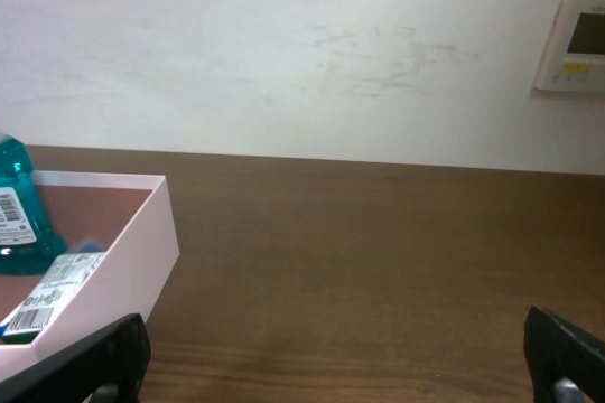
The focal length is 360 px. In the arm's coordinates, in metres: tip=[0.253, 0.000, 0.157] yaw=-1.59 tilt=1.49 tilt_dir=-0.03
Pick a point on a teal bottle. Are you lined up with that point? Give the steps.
Teal bottle: pixel (16, 245)
Where the gripper would land if lowered straight down: below the picture
Offset right in the picture ≈ -0.269 m
Offset up in the picture ≈ 0.196 m
Picture right, in the arm's axes = (cos(yaw), sin(yaw)) = (cos(-1.59), sin(-1.59)) = (-0.019, -1.000)
Picture up, in the arm's axes = (-sin(yaw), cos(yaw)) = (1.000, -0.019)
Move = offset right × picture right + offset up × picture up = -0.269 × (-0.019, -1.000) + 0.196 × (1.000, -0.019) = (0.201, 0.265) m
Goal = tip + move = (0.253, 0.000) + (0.201, 0.265) = (0.454, 0.265) m
Length of the move = √(0.201² + 0.265²) = 0.333 m
Lined up (within 0.02 m)? 0.333 ≥ 0.02, so no
